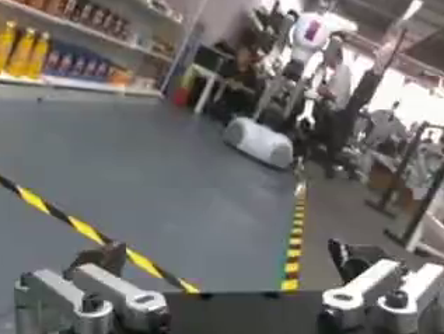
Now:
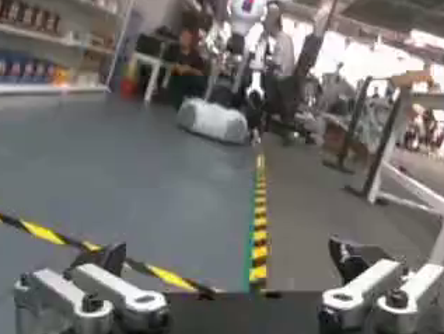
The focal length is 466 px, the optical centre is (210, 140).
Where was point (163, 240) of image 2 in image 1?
[197, 256]
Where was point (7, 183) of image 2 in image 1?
[59, 175]
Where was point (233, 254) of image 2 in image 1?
[263, 281]
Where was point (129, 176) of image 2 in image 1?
[172, 185]
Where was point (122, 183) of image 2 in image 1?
[165, 192]
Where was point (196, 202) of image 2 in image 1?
[233, 223]
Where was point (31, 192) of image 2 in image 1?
[79, 188]
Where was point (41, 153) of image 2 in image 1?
[92, 151]
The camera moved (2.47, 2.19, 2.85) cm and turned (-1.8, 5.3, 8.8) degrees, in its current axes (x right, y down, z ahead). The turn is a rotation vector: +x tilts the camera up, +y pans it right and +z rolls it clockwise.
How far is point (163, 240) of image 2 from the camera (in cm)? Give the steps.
In image 1: (197, 256)
Lens distortion: small
With the camera's turn undone = (197, 256) rotated by (1.8, -5.3, -8.8) degrees = (171, 245)
Disparity in x = 171 - 163 = 8 px, too small to triangulate
Estimated depth ≈ 157.0 cm
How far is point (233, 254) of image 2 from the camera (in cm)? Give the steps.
In image 1: (263, 281)
Lens distortion: small
With the camera's turn undone = (263, 281) rotated by (1.8, -5.3, -8.8) degrees = (239, 258)
Disparity in x = 239 - 233 = 6 px, too small to triangulate
Estimated depth ≈ 163.6 cm
